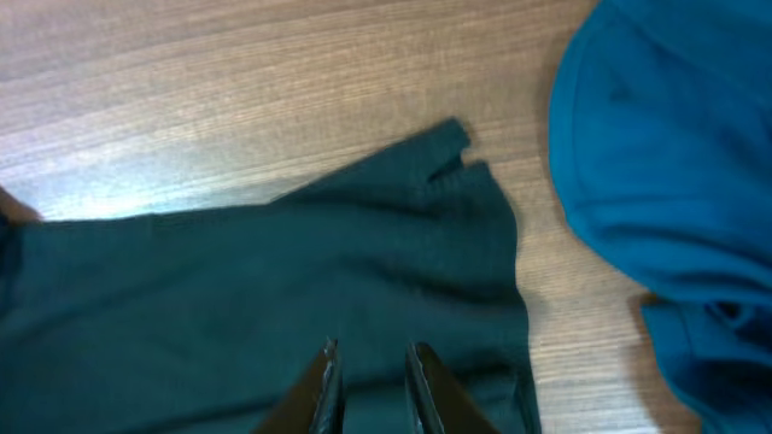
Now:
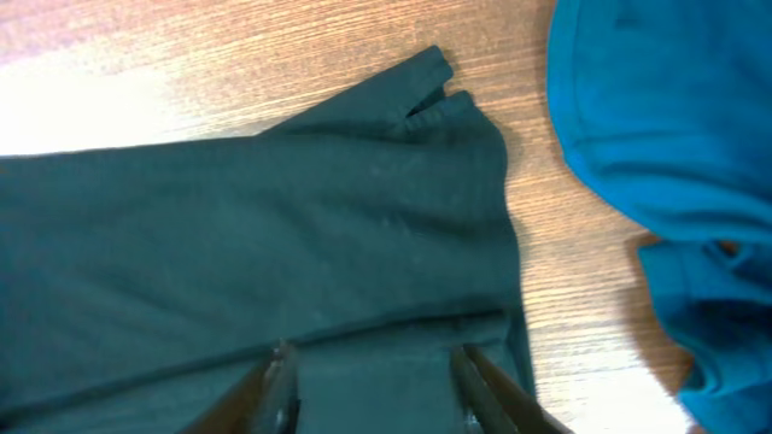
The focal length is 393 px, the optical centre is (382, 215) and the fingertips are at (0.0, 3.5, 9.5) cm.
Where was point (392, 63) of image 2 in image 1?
[405, 127]
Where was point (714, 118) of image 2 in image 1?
[708, 185]
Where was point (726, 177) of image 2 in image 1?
[724, 240]
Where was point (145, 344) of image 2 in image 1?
[157, 392]
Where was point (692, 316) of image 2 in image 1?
[697, 376]
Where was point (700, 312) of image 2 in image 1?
[704, 372]
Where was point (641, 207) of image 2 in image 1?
[641, 267]
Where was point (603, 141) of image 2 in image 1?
[603, 204]
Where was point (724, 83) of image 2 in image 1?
[717, 153]
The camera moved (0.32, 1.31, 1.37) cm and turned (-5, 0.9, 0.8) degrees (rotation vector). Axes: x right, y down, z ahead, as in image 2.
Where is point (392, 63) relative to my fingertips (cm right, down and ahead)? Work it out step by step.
Match in image 1: (405, 127)
Lens distortion: small
Corrected for the turn = (405, 127) rotated by (5, -0.9, -0.8) degrees = (398, 90)
Parallax in y = 90 - 63 = 27 px
Pixels from centre = 90 - 215 = -125 px
Depth = (focal length × move down - pixels from centre × move ahead) / parallax = (393 × 1.31 - (-125) × 1.37) / 27 = (514.83 - (-171.25)) / 27 = 686.08 / 27 = 25.4 cm
Right of the camera = (x - centre x) × depth / focal length = (392 - 382) × 25.4 / 393 = 0.6 cm
Down from the camera = (y - centre y) × depth / focal length = (63 - 215) × 25.4 / 393 = -9.8 cm
Offset = (right, down, depth) - fingertips = (0.6, -9.8, 25.4) - (0.0, 3.5, 9.5) = (0.6, -13.3, 15.9) cm
Would the fingertips close on that exact spot? no
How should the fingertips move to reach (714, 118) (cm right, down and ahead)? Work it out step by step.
Match in image 1: (708, 185)
Lens distortion: small
Corrected for the turn = (708, 185) rotated by (5, -0.9, -0.8) degrees = (701, 146)
Parallax in y = 146 - 118 = 28 px
Pixels from centre = 146 - 215 = -69 px
Depth = (focal length × move down - pixels from centre × move ahead) / parallax = (393 × 1.31 - (-69) × 1.37) / 28 = (514.83 - (-94.53)) / 28 = 609.36 / 28 = 21.8 cm
Right of the camera ≈ 18.7 cm
Down from the camera ≈ -5.5 cm
Offset = (right, down, depth) - fingertips = (18.7, -5.5, 21.8) - (0.0, 3.5, 9.5) = (18.7, -9.0, 12.3) cm
Would the fingertips close on that exact spot? no
